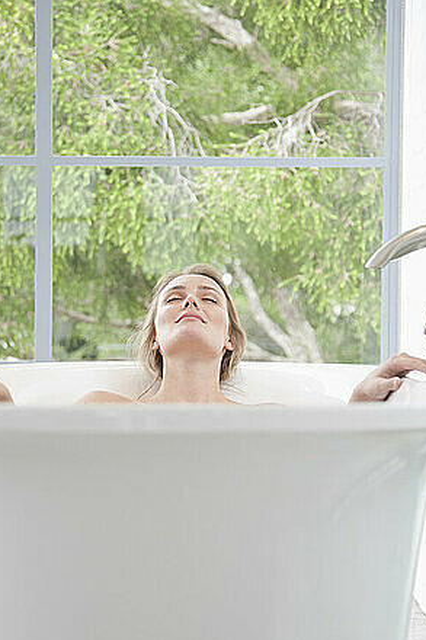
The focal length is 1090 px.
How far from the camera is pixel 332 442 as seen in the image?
1268mm

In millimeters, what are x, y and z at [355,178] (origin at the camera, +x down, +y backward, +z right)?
(-440, -3398, 442)

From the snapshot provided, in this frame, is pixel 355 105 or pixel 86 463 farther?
pixel 355 105

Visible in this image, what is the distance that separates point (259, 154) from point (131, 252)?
500 mm

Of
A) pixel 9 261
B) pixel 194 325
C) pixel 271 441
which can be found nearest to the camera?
pixel 271 441

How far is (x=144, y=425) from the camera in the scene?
120cm

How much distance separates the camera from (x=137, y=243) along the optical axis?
338cm

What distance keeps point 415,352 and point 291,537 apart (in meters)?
1.76

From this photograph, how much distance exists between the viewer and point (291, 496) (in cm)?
131

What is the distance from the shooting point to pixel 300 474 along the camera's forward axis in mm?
1298

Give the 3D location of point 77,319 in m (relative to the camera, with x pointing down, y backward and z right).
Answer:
(0.00, -3.37, -0.42)

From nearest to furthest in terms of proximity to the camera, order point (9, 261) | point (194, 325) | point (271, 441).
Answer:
1. point (271, 441)
2. point (194, 325)
3. point (9, 261)

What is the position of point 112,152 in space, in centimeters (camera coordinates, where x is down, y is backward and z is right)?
(-52, -339, -31)

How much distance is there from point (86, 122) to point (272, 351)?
36.0 inches

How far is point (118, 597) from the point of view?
1329 millimetres

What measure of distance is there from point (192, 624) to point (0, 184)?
7.38ft

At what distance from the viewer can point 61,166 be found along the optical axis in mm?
3366

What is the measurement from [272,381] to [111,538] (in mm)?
1221

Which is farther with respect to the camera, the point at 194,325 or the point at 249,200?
the point at 249,200

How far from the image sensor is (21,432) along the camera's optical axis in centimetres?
122

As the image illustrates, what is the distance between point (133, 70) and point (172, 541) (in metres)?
2.34

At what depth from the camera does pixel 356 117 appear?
11.2 feet

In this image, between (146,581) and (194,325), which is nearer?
(146,581)
